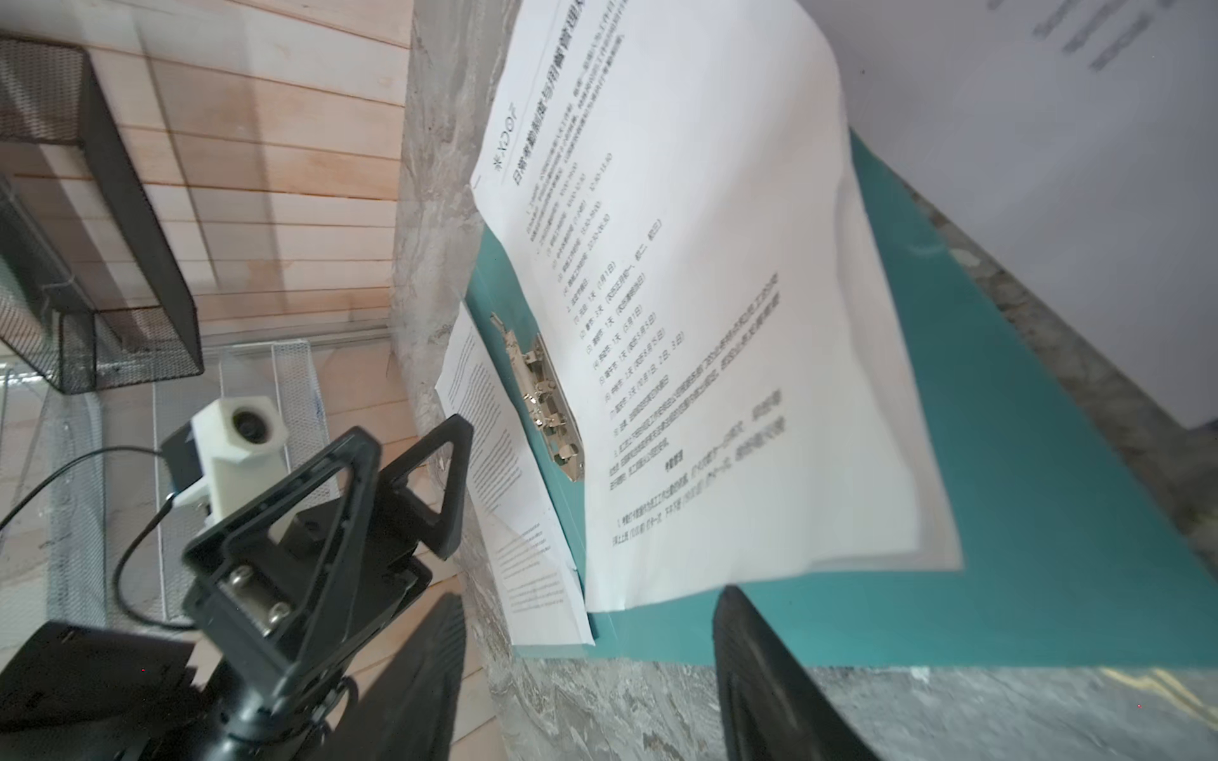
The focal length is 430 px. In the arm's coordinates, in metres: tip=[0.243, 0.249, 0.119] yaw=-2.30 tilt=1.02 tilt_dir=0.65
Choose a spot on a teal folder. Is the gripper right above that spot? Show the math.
Teal folder: at (1080, 585)
Going straight down, the gripper lands at: (822, 480)
Offset right in the picture ~ 0.058 m
Offset up in the picture ~ 0.002 m
Picture right, in the arm's axes = (cos(yaw), sin(yaw)) = (cos(-2.30), sin(-2.30)) = (-0.666, -0.746)
Picture up, in the arm's axes = (-sin(yaw), cos(yaw)) = (0.746, -0.666)
Move = offset right * picture right + offset up * picture up = 0.058 * (-0.666, -0.746) + 0.002 * (0.746, -0.666) = (-0.037, -0.045) m
Target = tip + move = (0.243, 0.249) + (-0.037, -0.045) = (0.206, 0.204) m
Length of the move = sqrt((-0.037)**2 + (-0.045)**2) = 0.058 m
Lined up (within 0.02 m)? 0.058 >= 0.02, so no
